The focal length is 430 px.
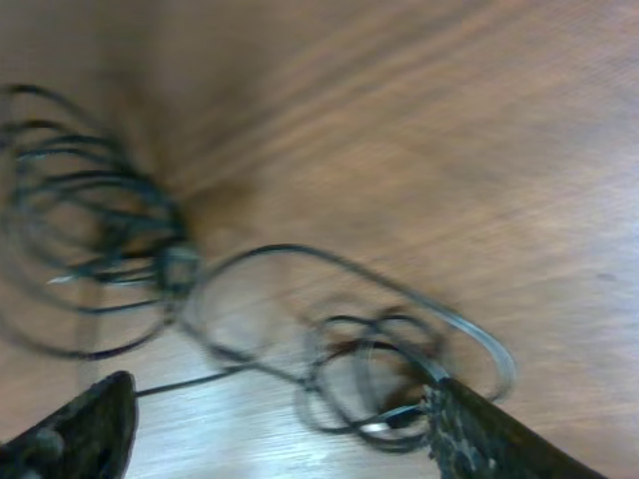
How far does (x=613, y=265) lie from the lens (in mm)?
186

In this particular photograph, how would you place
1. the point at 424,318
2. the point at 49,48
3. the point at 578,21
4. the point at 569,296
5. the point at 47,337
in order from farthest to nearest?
the point at 47,337 → the point at 49,48 → the point at 424,318 → the point at 569,296 → the point at 578,21

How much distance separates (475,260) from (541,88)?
0.075m

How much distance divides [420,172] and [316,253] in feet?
0.218

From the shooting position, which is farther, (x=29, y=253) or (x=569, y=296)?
(x=29, y=253)

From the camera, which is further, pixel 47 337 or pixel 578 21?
pixel 47 337

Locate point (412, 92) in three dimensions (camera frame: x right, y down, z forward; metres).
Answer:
(0.039, -0.063, 0.188)

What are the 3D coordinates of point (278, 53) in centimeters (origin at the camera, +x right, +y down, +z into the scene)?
(-1.9, -8.7, 20.0)

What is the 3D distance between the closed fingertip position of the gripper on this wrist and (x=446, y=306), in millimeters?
137

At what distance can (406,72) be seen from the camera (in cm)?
18.6

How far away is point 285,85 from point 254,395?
18.6 centimetres

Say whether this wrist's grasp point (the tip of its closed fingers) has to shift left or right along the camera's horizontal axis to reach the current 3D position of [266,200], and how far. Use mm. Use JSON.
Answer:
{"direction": "left", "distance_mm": 21}

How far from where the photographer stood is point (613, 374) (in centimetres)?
19.9

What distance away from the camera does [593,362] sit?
0.200m

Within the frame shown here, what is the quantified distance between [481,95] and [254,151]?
0.107 m

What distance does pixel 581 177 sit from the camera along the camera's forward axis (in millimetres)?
179

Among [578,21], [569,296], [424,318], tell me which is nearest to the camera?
[578,21]

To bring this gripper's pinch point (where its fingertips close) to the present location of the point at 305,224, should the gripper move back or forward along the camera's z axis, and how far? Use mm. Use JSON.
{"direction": "forward", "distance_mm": 128}

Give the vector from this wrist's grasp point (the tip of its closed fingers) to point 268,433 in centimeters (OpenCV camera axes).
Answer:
(-2.6, 9.0, 18.2)

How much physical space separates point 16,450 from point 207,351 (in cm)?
22.1

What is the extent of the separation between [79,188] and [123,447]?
22.5cm

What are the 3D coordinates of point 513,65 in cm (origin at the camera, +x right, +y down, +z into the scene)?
(7.5, -6.8, 17.4)

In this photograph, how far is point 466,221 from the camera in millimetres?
198

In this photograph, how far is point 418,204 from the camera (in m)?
0.202

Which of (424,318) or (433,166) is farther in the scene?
(424,318)

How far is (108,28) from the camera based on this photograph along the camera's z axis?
0.733 ft

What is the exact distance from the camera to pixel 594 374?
201 millimetres
